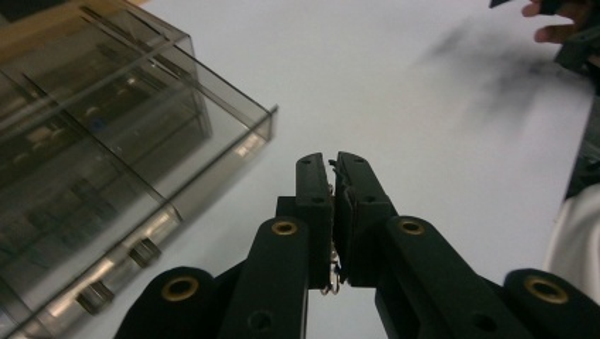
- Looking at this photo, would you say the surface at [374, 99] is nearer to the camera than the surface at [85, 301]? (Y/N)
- N
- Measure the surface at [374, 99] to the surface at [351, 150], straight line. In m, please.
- 0.076 meters
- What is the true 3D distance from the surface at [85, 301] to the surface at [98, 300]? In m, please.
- 0.004 meters
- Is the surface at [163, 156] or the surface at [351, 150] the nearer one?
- The surface at [163, 156]
